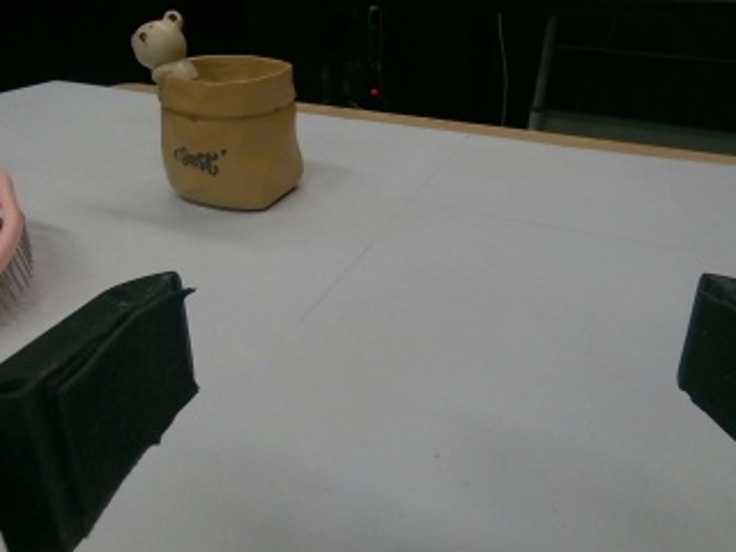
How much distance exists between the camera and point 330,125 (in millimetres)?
459

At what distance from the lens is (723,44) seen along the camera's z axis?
4.445ft

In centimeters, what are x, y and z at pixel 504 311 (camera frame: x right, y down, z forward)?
(6.1, 1.6, 22.1)

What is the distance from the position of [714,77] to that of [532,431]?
168.3cm

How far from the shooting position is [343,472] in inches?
6.11

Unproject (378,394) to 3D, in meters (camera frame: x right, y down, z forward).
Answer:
(0.004, 0.043, 0.182)

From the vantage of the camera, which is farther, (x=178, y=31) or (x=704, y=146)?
(x=704, y=146)

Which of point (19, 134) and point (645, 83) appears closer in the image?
point (19, 134)

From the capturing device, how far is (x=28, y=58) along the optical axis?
49.26 inches

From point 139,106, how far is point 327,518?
0.490m

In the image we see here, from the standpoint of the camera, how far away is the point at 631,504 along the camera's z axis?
142 mm

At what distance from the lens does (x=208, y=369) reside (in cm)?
19.5

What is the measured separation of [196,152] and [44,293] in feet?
0.351

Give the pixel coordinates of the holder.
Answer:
(231,132)

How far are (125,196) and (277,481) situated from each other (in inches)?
9.79

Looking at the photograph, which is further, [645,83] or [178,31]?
[645,83]

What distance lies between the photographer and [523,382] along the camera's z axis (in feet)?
0.604

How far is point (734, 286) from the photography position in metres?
0.075
